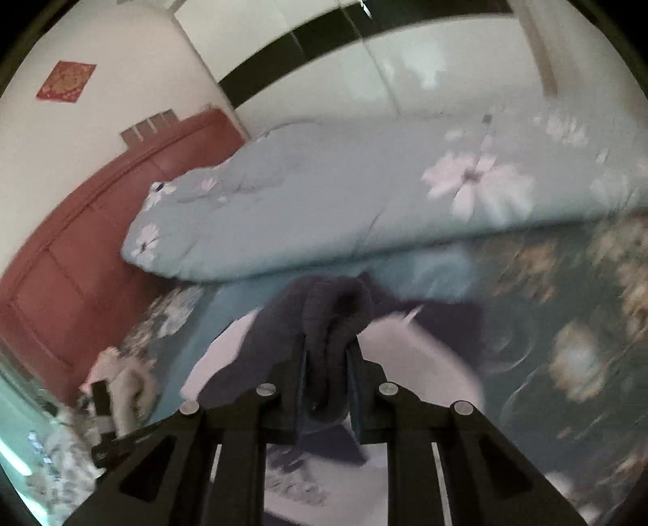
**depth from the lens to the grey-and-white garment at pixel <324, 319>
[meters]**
Somewhere near 0.114 m.

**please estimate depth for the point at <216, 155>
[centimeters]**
Around 118.1 cm.

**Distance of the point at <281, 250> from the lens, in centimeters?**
It's about 47.4 cm away.

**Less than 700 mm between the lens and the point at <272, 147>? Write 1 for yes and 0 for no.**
0

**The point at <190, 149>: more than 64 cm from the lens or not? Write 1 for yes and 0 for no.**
1

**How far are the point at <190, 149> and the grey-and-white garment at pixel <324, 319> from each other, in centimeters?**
I'd say 135.5 cm.

